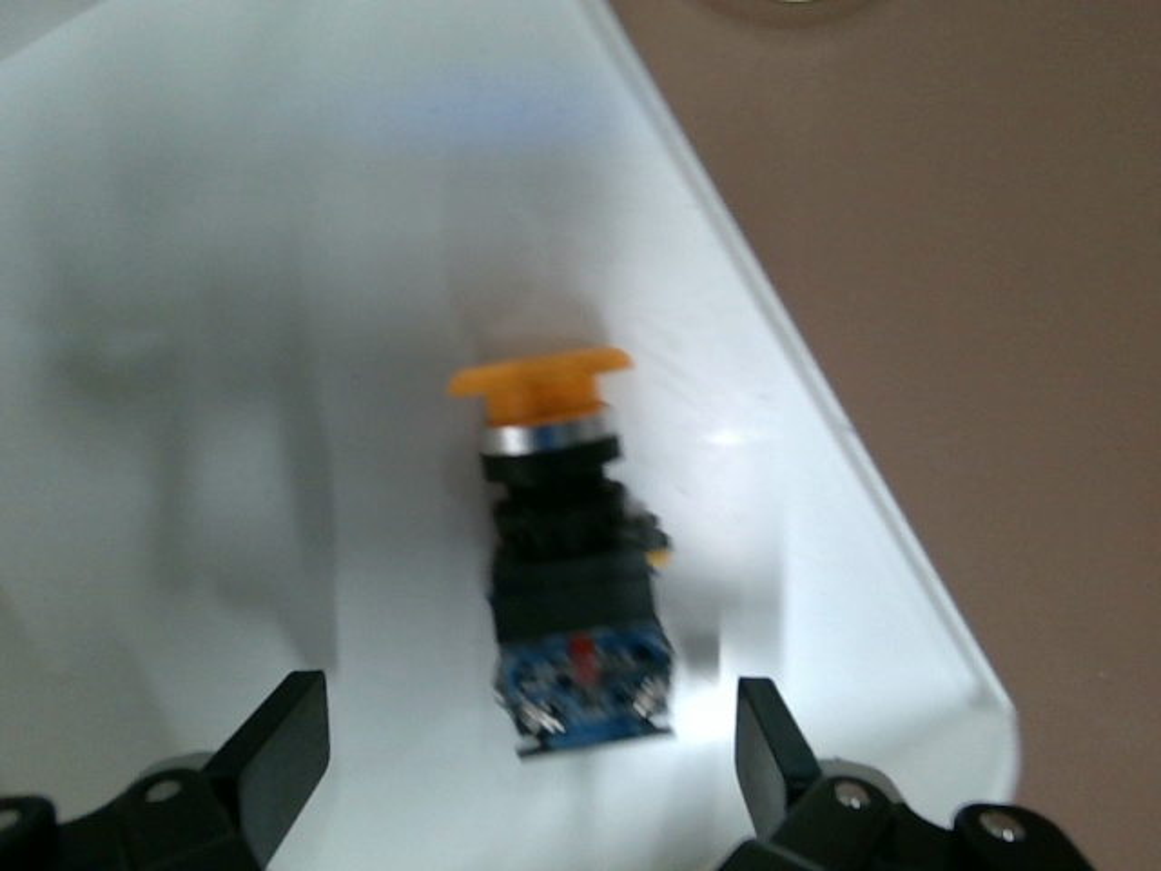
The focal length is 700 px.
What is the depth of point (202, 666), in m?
0.171
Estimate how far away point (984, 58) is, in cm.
36.8
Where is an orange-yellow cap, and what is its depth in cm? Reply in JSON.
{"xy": [550, 389], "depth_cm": 15.2}
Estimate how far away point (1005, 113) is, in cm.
36.9
